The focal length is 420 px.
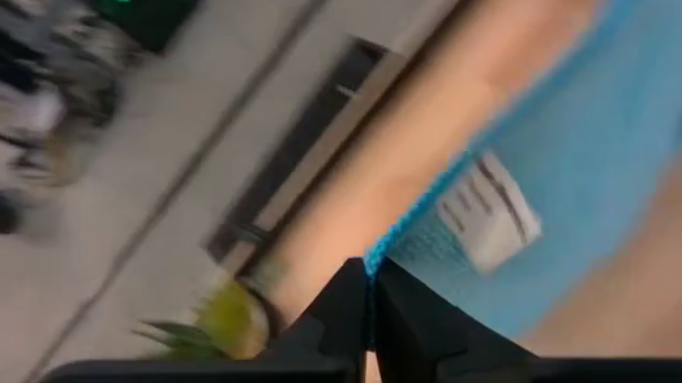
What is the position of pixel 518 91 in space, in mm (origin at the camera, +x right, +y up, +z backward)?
(177, 99, -429)

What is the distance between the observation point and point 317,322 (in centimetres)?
6.8

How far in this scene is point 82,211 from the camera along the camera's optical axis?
8.005 feet

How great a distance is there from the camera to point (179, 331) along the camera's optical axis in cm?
41.9

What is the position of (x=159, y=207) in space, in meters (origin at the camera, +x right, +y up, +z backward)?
(-0.910, -0.083, -2.082)

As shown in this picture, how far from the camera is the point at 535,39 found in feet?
1.448

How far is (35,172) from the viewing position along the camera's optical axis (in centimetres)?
284.4

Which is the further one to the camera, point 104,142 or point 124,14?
point 104,142

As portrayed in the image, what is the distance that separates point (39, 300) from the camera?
234.8 cm

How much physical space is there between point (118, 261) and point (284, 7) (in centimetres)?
153.9

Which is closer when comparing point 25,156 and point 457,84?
point 457,84

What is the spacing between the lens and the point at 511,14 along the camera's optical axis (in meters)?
0.466

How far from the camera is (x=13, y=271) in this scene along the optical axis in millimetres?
2609

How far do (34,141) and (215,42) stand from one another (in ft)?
5.133

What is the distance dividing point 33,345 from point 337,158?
258.7cm

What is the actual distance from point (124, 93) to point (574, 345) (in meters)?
2.918

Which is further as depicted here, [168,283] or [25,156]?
[25,156]

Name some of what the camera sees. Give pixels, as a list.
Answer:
- white label (494, 211)
